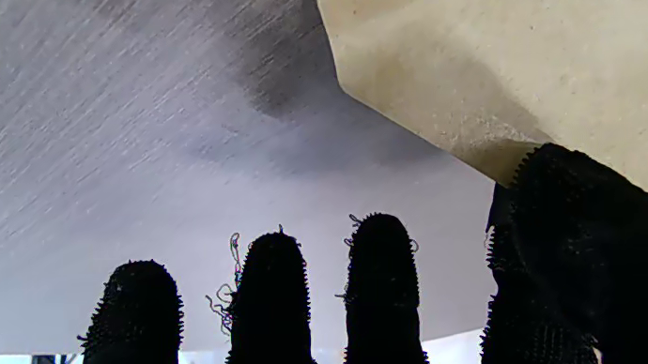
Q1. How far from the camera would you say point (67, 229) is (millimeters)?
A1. Its depth is about 197 mm.

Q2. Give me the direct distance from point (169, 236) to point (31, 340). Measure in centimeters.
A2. Close to 20.0 cm.

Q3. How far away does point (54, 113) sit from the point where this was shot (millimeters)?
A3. Roughly 132 mm.

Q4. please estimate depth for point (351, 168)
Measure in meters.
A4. 0.177 m or so.

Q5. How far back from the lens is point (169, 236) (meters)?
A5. Roughly 0.214 m.

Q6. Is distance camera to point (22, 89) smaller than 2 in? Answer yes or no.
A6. No

